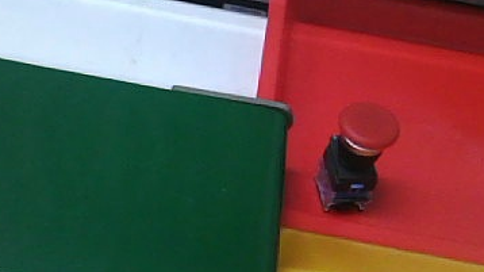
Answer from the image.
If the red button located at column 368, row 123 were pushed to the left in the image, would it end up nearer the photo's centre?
yes
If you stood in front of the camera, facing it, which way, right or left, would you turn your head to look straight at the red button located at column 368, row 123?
left
